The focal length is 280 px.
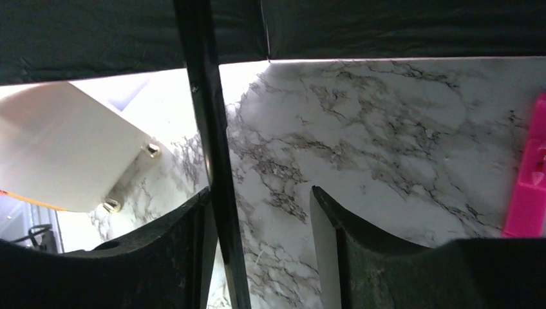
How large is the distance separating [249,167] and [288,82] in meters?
0.161

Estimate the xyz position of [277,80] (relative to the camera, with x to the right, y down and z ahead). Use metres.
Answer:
(0.004, -0.133, 0.488)

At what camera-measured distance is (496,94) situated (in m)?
0.319

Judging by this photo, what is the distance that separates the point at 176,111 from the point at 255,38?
0.762 ft

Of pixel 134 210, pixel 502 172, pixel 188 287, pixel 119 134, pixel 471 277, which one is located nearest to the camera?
pixel 471 277

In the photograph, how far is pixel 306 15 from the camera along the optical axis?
1.303 ft

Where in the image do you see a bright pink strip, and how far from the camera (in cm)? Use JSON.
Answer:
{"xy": [528, 187], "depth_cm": 26.3}

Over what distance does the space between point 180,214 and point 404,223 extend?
0.273 meters

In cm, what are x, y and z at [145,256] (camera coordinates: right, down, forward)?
(-2.9, 2.2, 6.2)

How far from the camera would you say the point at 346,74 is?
42.7 centimetres

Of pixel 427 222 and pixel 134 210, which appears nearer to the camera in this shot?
pixel 427 222

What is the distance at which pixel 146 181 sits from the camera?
1.722ft

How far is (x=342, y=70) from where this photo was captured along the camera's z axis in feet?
1.424

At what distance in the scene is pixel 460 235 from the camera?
0.276 metres

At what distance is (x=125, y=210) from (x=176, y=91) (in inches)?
10.60

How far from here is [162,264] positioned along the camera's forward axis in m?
0.070

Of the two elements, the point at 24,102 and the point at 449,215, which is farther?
the point at 24,102

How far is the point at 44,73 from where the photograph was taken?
366 mm
